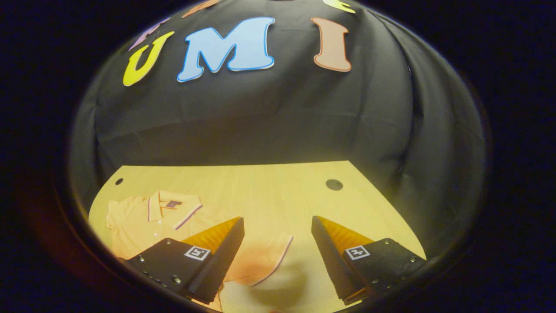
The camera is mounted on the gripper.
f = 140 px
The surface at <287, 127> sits 44 cm from the camera.
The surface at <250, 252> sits 19 cm from the camera.
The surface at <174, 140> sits 41 cm from the camera.
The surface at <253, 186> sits 36 cm from the camera.
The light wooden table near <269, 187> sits 36 cm from the camera.
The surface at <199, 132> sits 41 cm from the camera.
